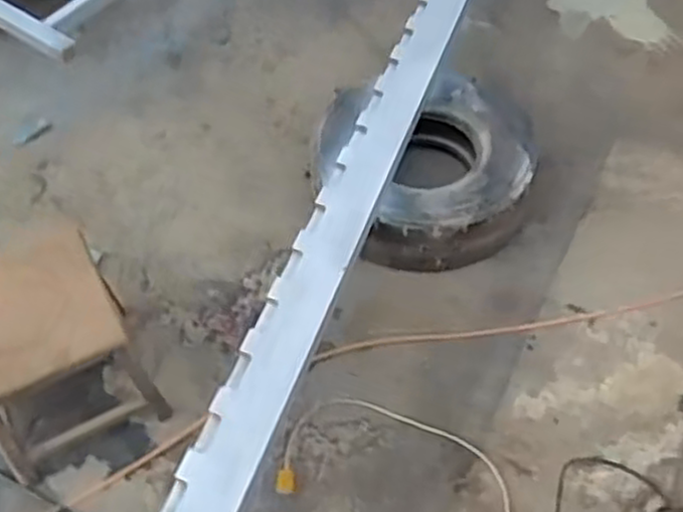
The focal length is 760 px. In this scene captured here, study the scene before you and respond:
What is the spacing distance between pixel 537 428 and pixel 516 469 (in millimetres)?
94

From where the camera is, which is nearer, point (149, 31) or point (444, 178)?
point (444, 178)

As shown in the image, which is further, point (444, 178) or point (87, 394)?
point (444, 178)

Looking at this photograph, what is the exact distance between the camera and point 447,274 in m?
1.621

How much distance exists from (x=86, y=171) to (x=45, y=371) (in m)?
0.756

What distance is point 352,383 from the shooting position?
149.4cm

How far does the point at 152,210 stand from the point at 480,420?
0.877m

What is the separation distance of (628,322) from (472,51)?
2.876 ft

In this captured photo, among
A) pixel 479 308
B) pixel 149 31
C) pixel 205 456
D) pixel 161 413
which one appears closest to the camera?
pixel 205 456

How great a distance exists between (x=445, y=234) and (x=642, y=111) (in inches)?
30.67

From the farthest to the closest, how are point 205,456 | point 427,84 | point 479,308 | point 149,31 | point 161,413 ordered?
point 149,31
point 427,84
point 479,308
point 161,413
point 205,456

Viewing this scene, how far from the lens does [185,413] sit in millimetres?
1458

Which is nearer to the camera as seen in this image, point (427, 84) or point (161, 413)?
point (161, 413)

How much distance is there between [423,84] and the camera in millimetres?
1750

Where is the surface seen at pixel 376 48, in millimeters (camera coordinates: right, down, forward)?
(96, -567, 2079)

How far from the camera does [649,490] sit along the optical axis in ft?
4.440

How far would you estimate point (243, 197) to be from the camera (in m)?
1.764

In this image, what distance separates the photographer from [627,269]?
165.1cm

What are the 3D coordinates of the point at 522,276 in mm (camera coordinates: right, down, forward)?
(386, 43, 1629)

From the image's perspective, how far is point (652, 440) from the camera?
1414 millimetres

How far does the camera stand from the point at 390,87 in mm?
1735

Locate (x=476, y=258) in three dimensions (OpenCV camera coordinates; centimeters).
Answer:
(28.6, 0.4, 161.8)

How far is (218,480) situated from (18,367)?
0.370 metres
